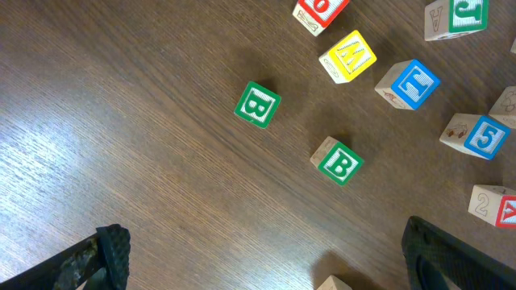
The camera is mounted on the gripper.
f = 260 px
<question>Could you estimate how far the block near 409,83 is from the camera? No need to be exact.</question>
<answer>About 21 centimetres</answer>
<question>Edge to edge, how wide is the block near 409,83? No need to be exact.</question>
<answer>About 4 centimetres</answer>
